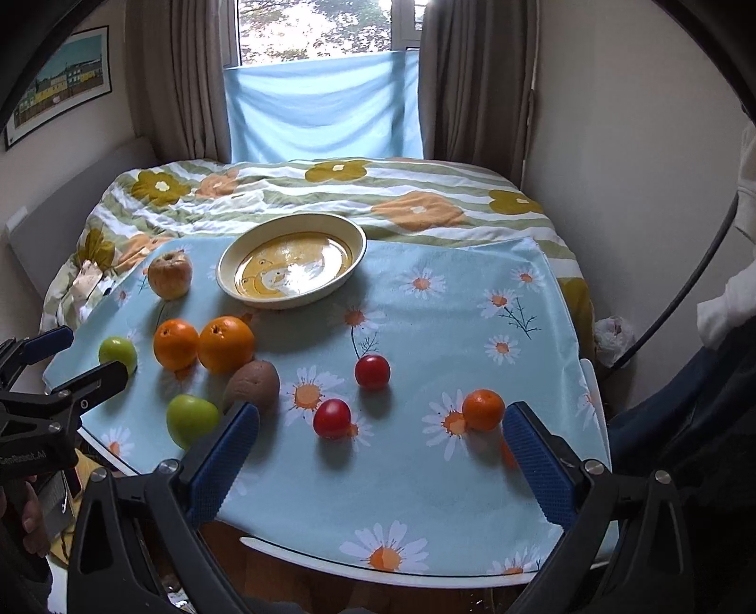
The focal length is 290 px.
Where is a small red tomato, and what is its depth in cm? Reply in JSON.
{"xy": [371, 370], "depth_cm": 24.4}
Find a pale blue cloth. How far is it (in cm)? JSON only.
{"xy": [353, 105], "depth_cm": 123.3}
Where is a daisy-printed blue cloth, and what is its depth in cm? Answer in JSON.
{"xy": [416, 493], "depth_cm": 19.4}
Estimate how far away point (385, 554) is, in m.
0.159
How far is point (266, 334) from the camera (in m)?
0.302
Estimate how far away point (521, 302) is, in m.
0.333
